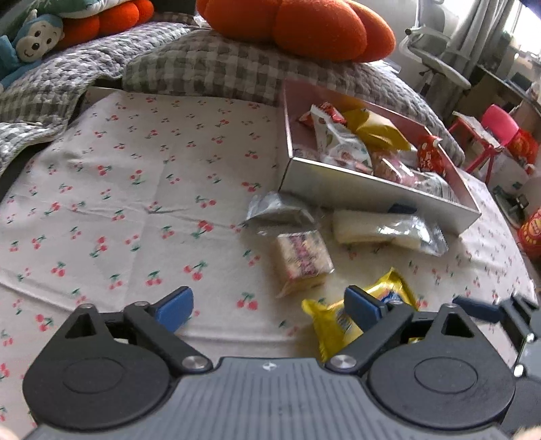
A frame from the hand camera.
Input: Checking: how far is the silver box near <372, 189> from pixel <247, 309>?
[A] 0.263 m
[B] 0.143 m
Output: [B]
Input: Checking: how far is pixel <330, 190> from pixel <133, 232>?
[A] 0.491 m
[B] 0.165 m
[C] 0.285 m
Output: [B]
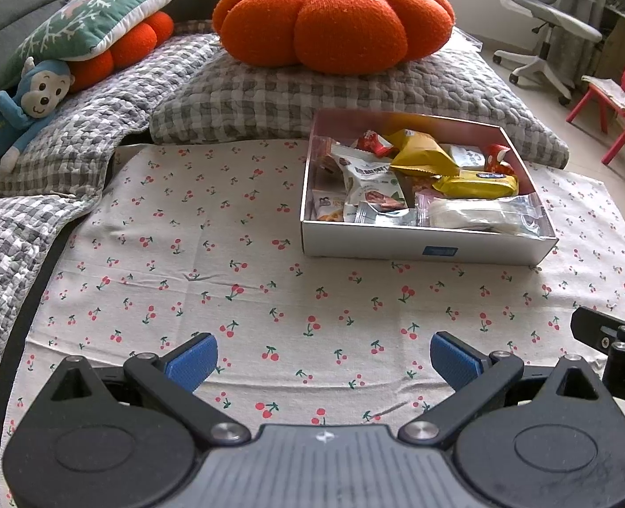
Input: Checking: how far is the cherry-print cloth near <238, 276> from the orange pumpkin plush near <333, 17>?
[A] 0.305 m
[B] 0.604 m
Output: [A]
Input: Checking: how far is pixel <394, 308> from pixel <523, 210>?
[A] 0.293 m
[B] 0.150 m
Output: [B]
